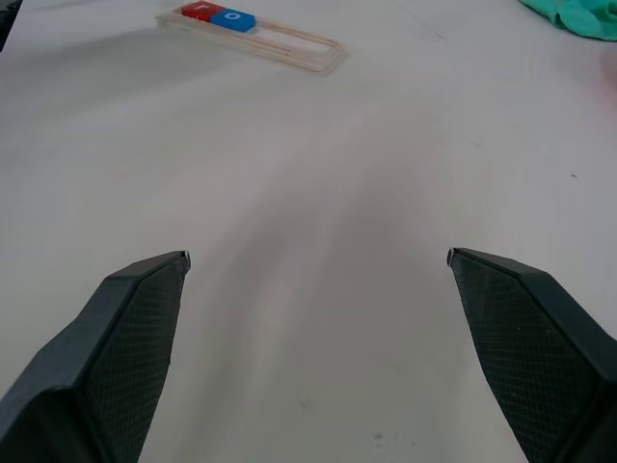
Measured from the camera, the surface at column 334, row 191 sits behind the surface at column 504, row 276 by 4.8 in.
The distance between the lens and the surface at column 559, row 296 is 2.7 in.
The surface at column 307, row 165 lies at roughly 8.3 in from the camera.
Of the surface at column 124, row 312 and the surface at column 250, row 309, nearest the camera position is the surface at column 124, row 312.
The surface at column 559, row 296 lies at a distance from the surface at column 131, row 397 of about 3.1 in.
